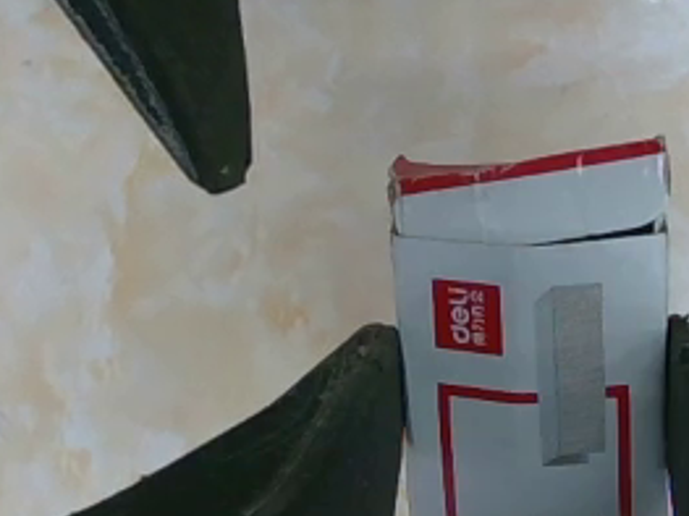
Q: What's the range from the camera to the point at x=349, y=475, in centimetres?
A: 11.2 cm
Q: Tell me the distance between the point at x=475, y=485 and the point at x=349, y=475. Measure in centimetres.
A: 3.7 cm
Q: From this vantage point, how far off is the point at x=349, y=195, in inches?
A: 11.9 in
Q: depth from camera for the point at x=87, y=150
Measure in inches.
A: 12.8 in
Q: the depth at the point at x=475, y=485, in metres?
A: 0.144 m
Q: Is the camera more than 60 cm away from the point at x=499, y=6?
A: No
